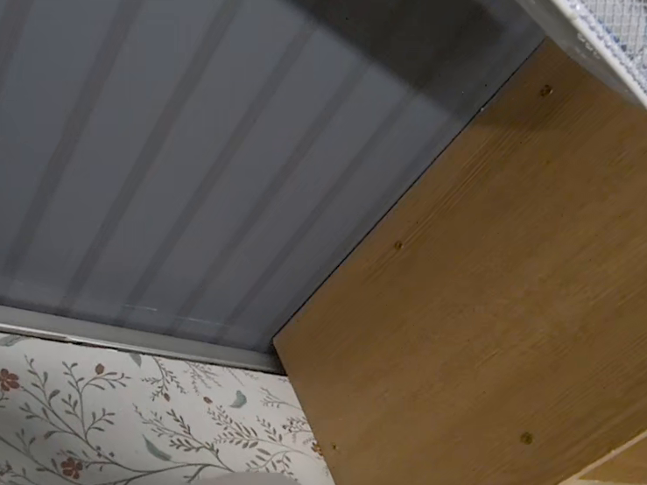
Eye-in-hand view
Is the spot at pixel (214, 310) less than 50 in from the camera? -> yes
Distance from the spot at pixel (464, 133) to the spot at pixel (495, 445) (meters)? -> 0.243 m
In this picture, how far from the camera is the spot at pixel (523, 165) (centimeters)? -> 51.0 cm
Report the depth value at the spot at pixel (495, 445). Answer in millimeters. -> 459 mm
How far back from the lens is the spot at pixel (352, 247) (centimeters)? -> 59.4 cm
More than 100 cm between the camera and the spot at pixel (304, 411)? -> no
